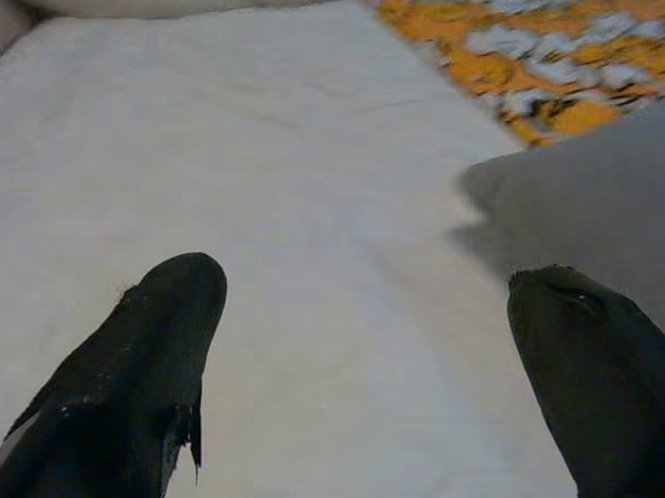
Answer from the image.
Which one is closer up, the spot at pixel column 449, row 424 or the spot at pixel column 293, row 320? the spot at pixel column 449, row 424
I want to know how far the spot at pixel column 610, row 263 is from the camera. 26.7 centimeters
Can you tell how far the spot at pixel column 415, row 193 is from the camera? 46.7 centimeters
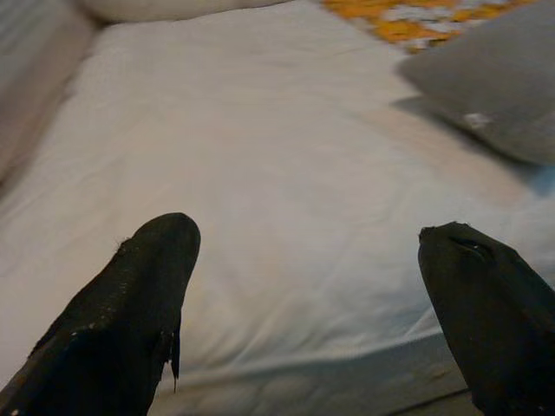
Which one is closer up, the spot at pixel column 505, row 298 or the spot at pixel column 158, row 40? the spot at pixel column 505, row 298
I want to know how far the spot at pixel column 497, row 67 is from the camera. 43.2 centimeters
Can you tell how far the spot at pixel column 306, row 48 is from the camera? 84.4 centimeters
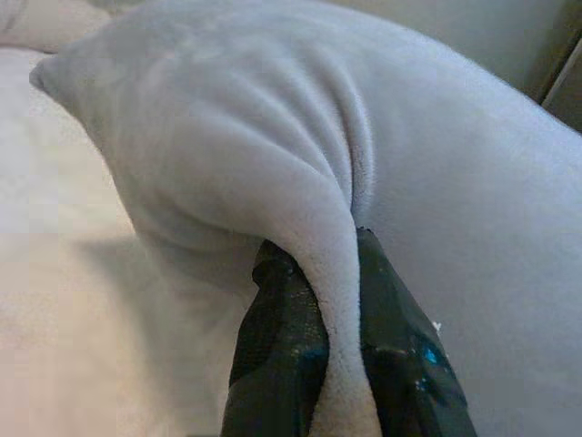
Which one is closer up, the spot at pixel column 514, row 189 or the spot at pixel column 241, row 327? the spot at pixel column 241, row 327
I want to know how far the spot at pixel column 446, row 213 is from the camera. 10.0 centimeters
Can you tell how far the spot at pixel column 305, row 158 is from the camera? 8.5 centimeters
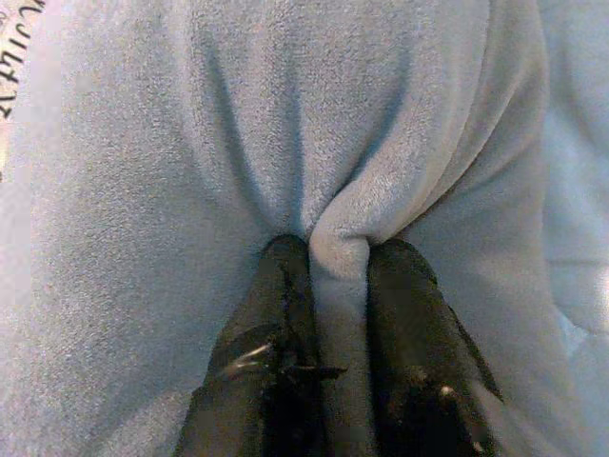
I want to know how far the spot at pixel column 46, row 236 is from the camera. 8.1 centimeters
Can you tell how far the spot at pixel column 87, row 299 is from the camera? 7.9 centimeters
